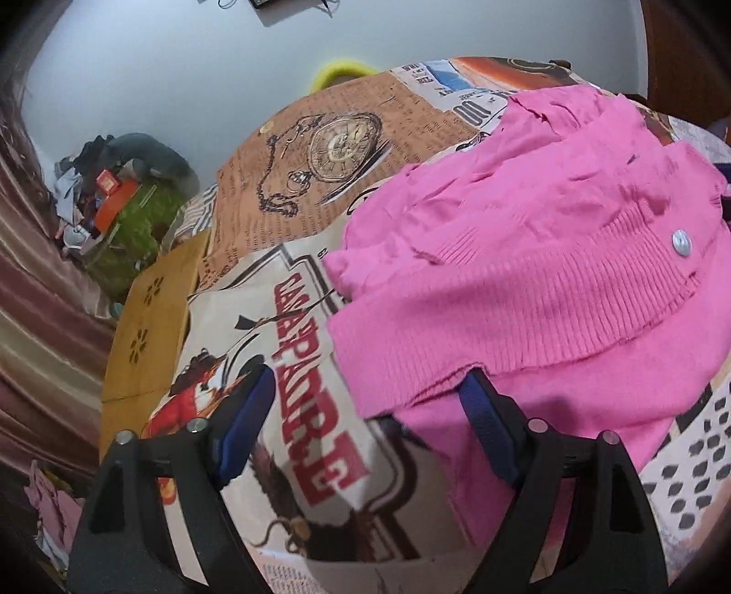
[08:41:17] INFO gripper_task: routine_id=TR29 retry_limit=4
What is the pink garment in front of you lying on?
A printed bed sheet or cover
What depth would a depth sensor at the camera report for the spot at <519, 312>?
roughly 11.0cm
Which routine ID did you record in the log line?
TR29
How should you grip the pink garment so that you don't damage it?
Pinch a fold gently, without yanking
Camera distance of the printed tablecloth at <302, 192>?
roughly 38.0cm
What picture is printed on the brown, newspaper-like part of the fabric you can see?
It shows a pocket watch with a chain.
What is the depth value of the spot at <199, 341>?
roughly 27.2cm
